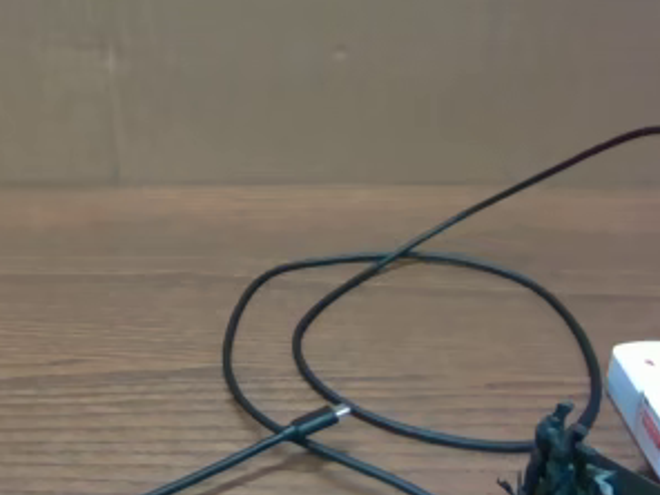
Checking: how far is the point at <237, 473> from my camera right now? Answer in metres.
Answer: About 0.343 metres from the camera.
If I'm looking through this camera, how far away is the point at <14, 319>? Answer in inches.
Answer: Approximately 17.4 inches.
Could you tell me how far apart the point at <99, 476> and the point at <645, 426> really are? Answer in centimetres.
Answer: Close to 24.0 centimetres.
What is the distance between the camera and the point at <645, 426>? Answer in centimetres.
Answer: Looks like 34.3 centimetres.
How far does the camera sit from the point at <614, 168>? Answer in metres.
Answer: About 0.645 metres.
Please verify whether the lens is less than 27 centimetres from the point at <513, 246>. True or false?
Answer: false
